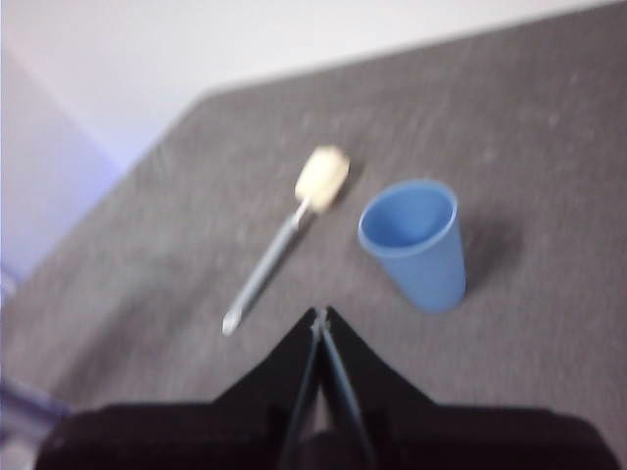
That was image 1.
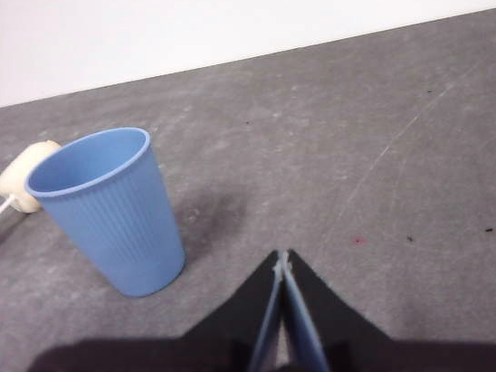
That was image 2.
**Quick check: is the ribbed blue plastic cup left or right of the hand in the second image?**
left

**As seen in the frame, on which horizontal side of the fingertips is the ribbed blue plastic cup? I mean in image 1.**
right

